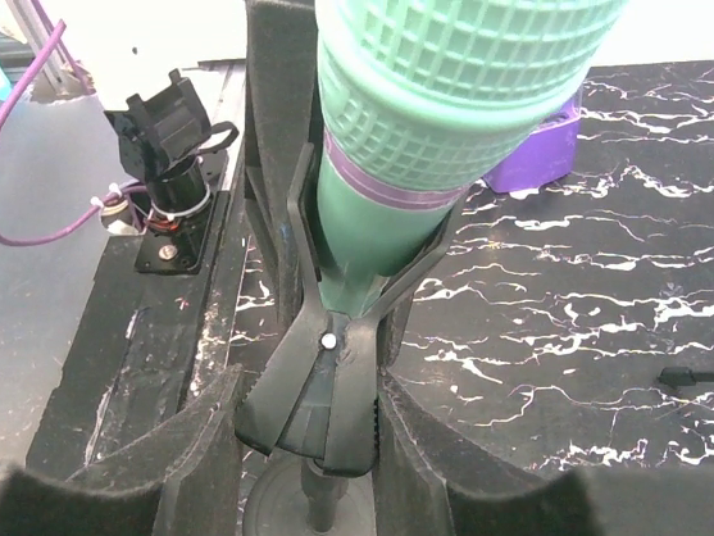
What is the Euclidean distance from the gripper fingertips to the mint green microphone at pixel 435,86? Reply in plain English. Close to 9.6 cm.
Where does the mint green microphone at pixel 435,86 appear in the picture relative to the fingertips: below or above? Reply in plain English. The mint green microphone at pixel 435,86 appears above the fingertips in the picture.
